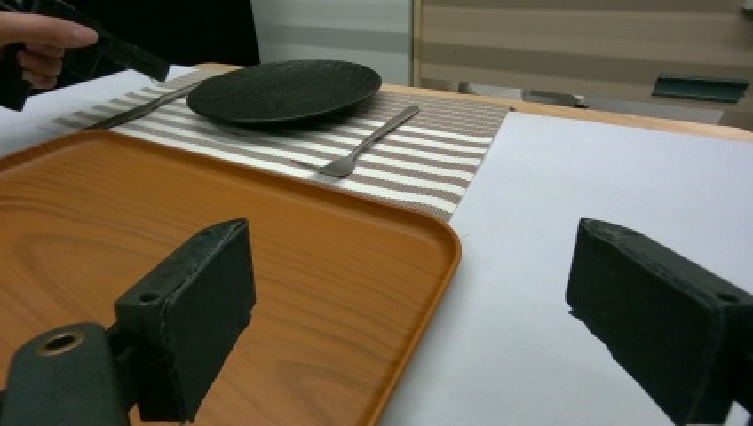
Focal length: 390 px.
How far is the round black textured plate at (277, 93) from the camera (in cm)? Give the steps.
Real size ≈ 20.3 cm
Edges: (189, 104), (379, 77)
Size in pixels = √((379 - 189)² + (104 - 77)²) = 192 px
Depth = focal length × real size / size in pixels = 390 × 20.3 / 192 = 41.2 cm
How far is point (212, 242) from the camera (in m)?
0.080
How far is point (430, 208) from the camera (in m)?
0.260
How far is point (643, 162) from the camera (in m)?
0.303
